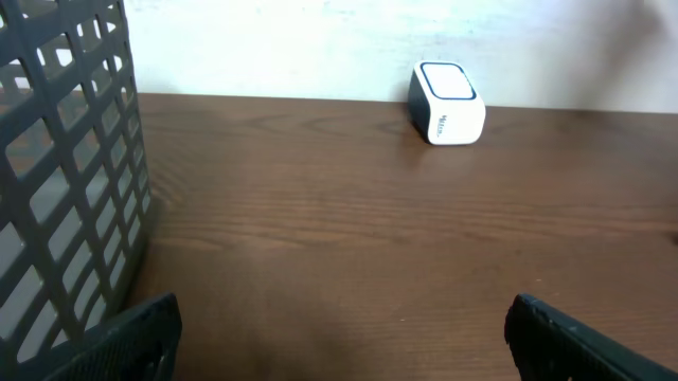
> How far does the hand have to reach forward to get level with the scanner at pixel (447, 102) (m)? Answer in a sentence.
Along the gripper's pointing direction, the scanner at pixel (447, 102) lies ahead of the fingertips by 0.394 m.
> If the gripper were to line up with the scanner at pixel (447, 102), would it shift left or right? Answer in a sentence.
Relative to my fingers, the scanner at pixel (447, 102) is on my right.
